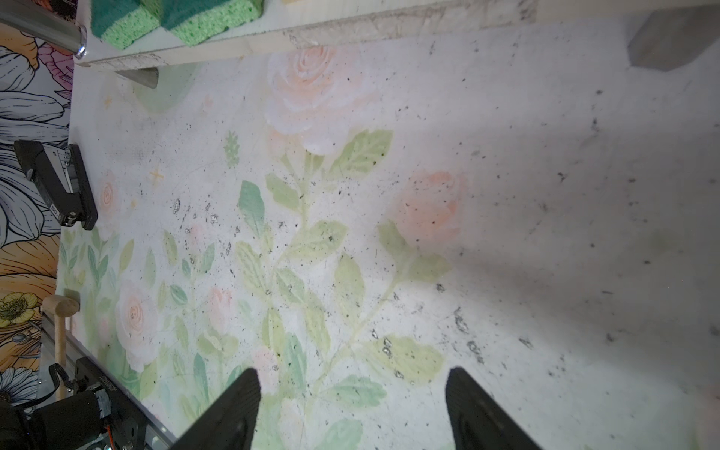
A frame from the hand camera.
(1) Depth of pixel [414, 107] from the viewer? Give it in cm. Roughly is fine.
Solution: 17 cm.
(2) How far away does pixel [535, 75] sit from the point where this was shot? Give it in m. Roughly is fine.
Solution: 0.14 m.
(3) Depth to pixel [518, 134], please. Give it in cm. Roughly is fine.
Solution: 14 cm.
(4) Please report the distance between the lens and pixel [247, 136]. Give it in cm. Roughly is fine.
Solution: 24 cm.
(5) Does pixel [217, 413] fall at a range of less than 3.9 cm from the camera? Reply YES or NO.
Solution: NO.
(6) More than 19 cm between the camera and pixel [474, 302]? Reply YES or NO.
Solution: NO.
